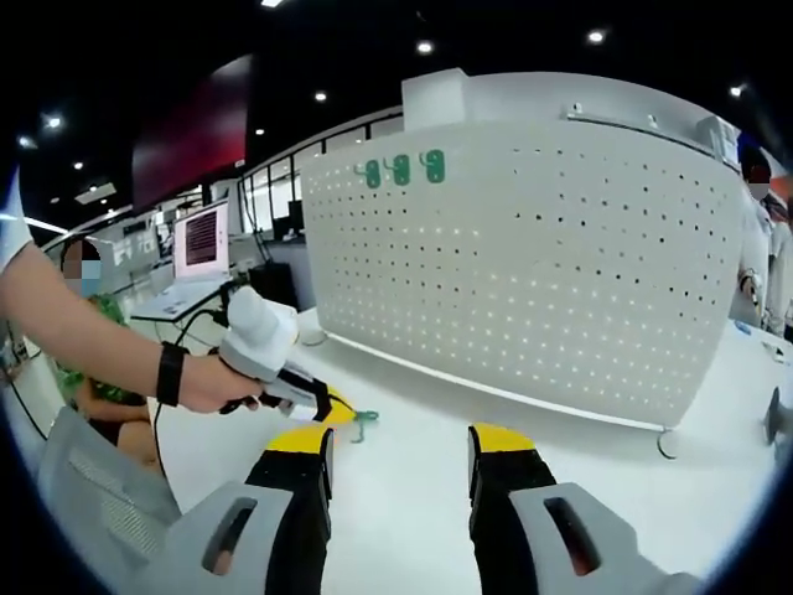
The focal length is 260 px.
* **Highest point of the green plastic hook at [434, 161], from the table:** 33.2 centimetres.
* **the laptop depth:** 64.5 centimetres.
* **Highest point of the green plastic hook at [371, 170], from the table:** 32.8 centimetres.
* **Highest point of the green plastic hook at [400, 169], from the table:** 33.0 centimetres.
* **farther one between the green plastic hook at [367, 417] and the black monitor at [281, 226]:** The black monitor.
